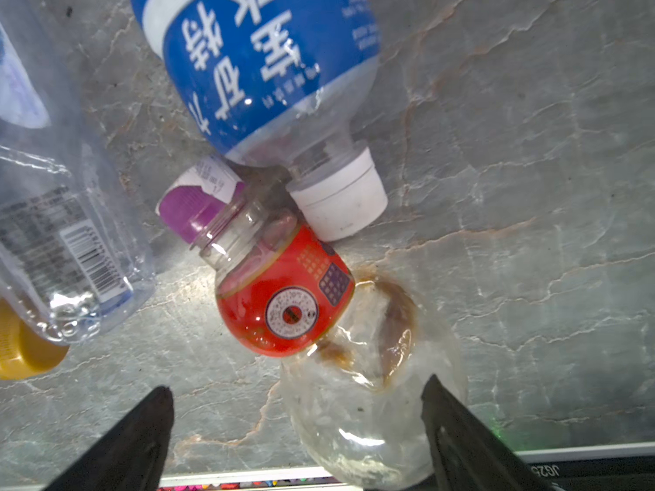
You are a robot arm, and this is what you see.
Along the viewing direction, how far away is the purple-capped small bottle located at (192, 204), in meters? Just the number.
0.099
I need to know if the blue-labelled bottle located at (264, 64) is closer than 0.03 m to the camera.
no
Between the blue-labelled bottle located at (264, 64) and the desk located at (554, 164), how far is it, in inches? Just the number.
5.3
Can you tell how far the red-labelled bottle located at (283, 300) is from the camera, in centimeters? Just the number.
9.9
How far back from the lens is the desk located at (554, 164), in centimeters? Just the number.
14.0
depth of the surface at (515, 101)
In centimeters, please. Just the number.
13.0
